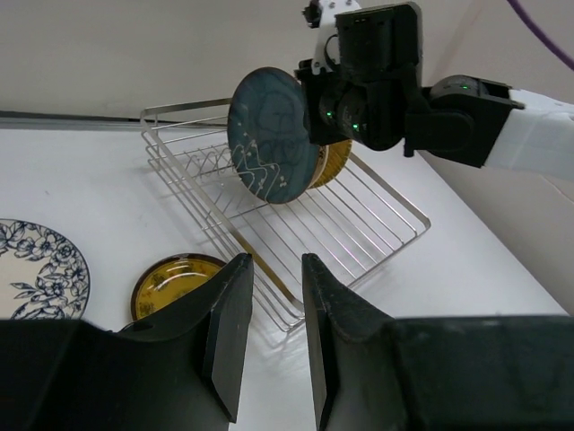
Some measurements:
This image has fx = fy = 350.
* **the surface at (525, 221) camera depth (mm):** 800
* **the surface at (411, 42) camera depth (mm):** 284
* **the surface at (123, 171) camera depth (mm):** 584
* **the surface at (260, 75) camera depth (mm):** 536
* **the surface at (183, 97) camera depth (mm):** 694
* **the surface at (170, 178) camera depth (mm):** 607
